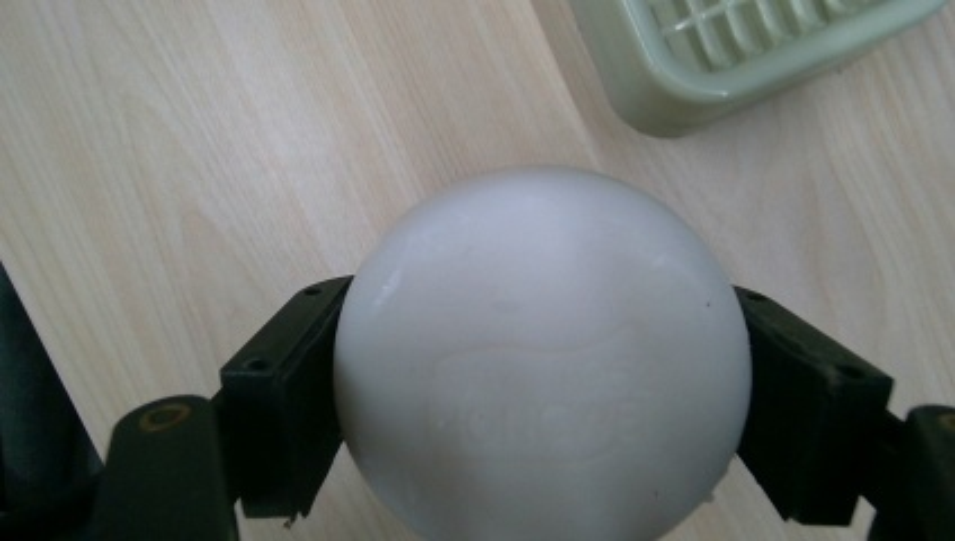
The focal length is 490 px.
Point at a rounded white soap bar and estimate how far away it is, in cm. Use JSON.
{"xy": [541, 348], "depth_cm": 6.6}
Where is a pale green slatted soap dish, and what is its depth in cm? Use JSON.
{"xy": [757, 41], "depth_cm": 13.6}
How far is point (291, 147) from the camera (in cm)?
16.2
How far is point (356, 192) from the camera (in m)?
0.162
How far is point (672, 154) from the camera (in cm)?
15.5
